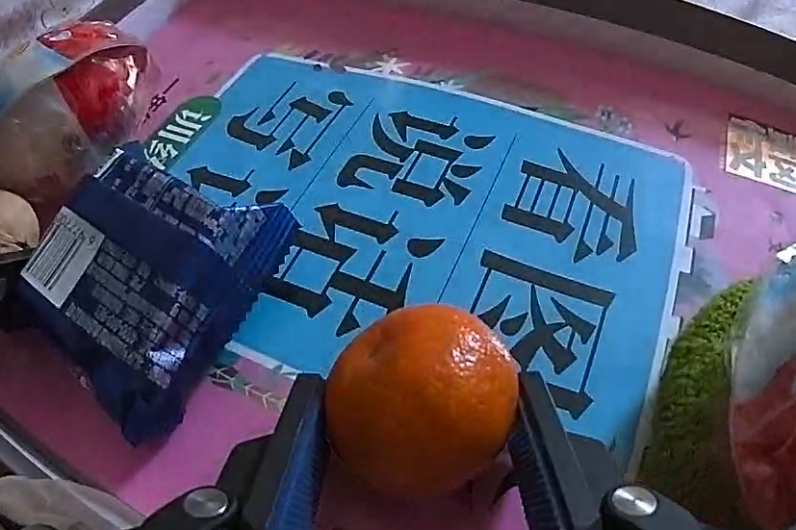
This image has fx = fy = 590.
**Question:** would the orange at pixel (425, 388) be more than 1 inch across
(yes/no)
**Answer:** Yes.

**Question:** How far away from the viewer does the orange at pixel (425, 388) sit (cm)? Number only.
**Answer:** 9.9

